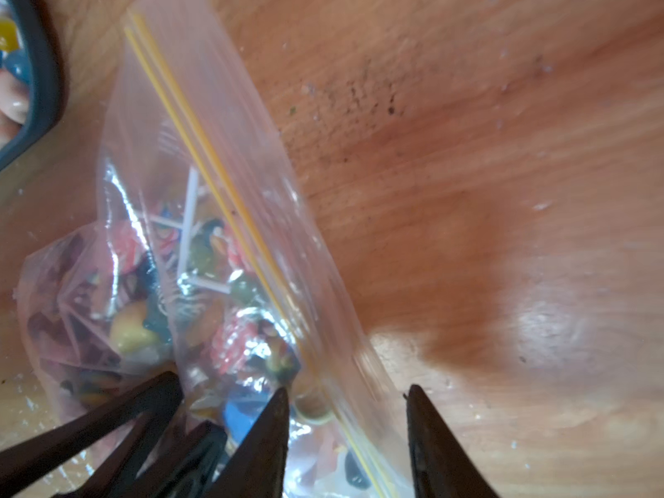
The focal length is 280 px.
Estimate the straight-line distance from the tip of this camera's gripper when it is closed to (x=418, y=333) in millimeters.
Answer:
34

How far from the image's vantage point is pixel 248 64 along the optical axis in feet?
0.351

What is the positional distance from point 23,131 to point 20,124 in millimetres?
17

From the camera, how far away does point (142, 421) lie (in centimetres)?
14.3

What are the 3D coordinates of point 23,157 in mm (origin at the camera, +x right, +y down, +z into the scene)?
(-184, -51, 177)

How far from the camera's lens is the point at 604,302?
0.080 meters

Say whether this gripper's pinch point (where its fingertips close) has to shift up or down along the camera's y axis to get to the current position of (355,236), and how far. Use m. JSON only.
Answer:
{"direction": "up", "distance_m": 0.053}

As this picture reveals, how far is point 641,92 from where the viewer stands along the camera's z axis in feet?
0.217

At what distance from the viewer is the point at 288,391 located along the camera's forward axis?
12.7 centimetres

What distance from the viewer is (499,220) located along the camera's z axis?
8.6 cm

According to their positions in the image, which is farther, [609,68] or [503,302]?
[503,302]

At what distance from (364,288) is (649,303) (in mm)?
87

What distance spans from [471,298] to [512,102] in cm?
5.9

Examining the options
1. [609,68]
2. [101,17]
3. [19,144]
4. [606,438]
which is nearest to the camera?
[609,68]

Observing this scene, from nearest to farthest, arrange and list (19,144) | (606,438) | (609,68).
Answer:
(609,68) < (606,438) < (19,144)

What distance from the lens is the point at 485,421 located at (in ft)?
0.339

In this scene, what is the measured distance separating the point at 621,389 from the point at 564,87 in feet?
0.290

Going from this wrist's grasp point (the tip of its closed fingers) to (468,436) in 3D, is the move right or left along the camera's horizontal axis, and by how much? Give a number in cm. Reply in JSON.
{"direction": "right", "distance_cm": 4.7}

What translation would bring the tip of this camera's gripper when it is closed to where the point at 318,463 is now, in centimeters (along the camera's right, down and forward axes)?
(-1.3, 4.6, 3.9)

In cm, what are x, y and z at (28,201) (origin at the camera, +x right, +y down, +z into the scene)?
(-18.9, -2.8, 18.6)

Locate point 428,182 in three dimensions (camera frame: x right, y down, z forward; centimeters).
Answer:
(3.3, -2.1, 9.2)

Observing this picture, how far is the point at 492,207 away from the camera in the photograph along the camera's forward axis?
0.282 ft

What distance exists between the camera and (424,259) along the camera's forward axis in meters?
0.098

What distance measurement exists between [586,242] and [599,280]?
0.039 ft

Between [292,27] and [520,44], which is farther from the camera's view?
[292,27]

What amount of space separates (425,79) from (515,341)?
8.7 cm
